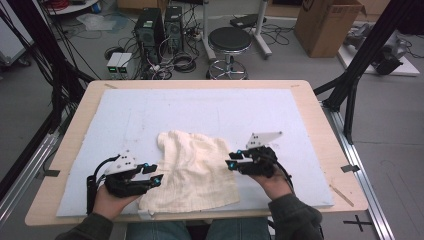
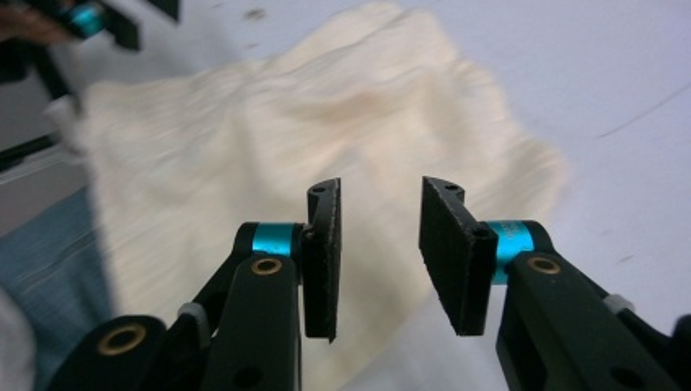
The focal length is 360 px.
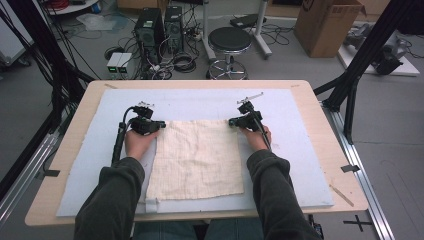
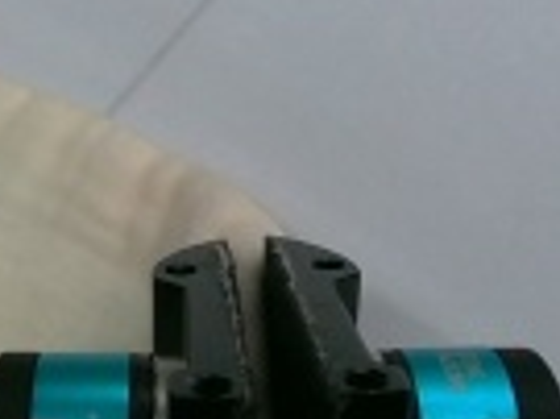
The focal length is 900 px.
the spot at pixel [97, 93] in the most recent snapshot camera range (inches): 5.3
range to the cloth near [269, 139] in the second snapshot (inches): 9.5
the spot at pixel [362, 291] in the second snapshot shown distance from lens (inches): 6.8
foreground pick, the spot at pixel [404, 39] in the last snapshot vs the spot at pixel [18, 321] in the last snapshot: spot at pixel [18, 321] in the last snapshot
